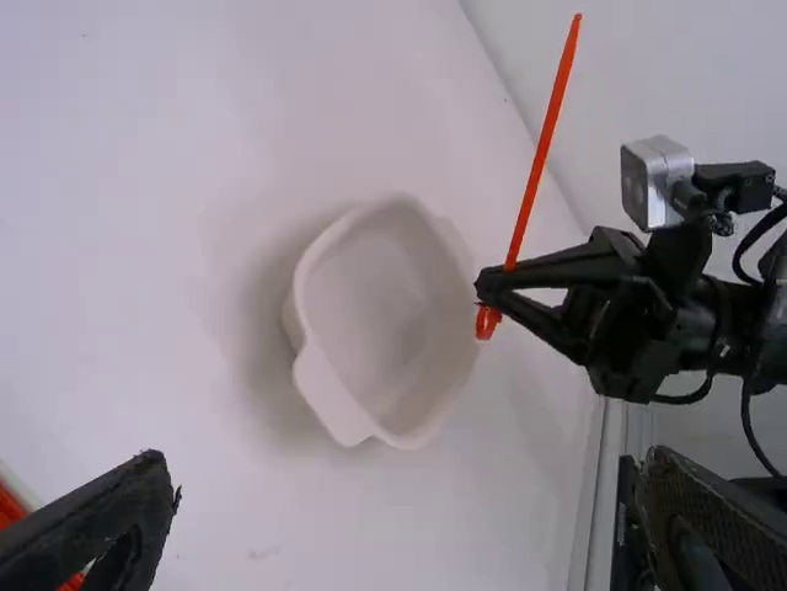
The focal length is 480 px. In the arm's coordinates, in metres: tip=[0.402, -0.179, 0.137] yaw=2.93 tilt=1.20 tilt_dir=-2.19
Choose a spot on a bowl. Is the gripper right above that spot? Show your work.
Bowl: at (380, 326)
Going straight down, the gripper lands at: (112, 541)
Gap right in the image ≈ 0.144 m
Gap up in the image ≈ 0.158 m
Image right, in the arm's axes = (cos(yaw), sin(yaw)) = (cos(2.93), sin(2.93)) = (-0.978, 0.210)
Image up, in the arm's axes = (-sin(yaw), cos(yaw)) = (-0.210, -0.978)
Move = gap right · image right + gap up · image up = 0.144 · (-0.978, 0.210) + 0.158 · (-0.210, -0.978) = (-0.174, -0.124) m
Goal = tip + move = (0.402, -0.179) + (-0.174, -0.124) = (0.228, -0.303) m
Distance to move = √((-0.174)² + (-0.124)²) = 0.214 m
Lined up (within 0.02 m)? 0.214 ≥ 0.02, so no
